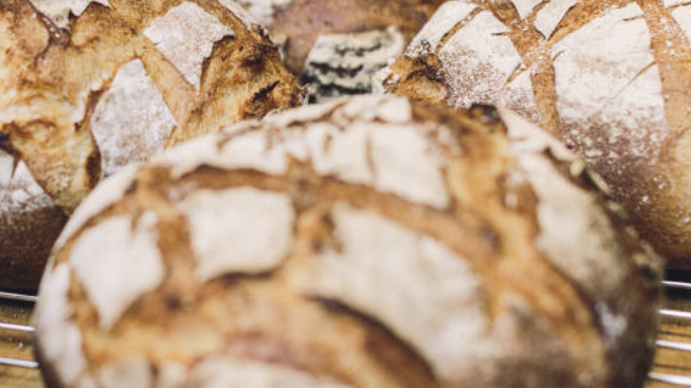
From this vantage point, how far off is the spot at pixel (554,332)?
Options: 1.146 m | 0.699 m | 1.877 m
=> 0.699 m
Depth reading at the round bread loaf at pixel (359,273)?
Options: 0.690 m | 1.432 m
=> 0.690 m
What is the distance between the camera and the spot at pixel (0,338)?
Options: 0.544 m | 0.813 m
=> 0.813 m
Depth estimate for the spot at pixel (313,263), please.
Options: 0.692 m | 3.773 m | 1.218 m | 2.143 m
=> 0.692 m
depth of the spot at pixel (285,164)
Options: 0.727 m | 1.416 m | 2.756 m | 0.374 m
=> 0.727 m
How far is the spot at pixel (554,332) to the round bread loaf at pixel (359,273)?
Options: 0.072 m | 0.035 m
=> 0.072 m
Roughly how far is the spot at pixel (285,164) from the spot at pixel (313,263) in the actual scene?
Options: 0.029 m | 0.048 m
=> 0.048 m
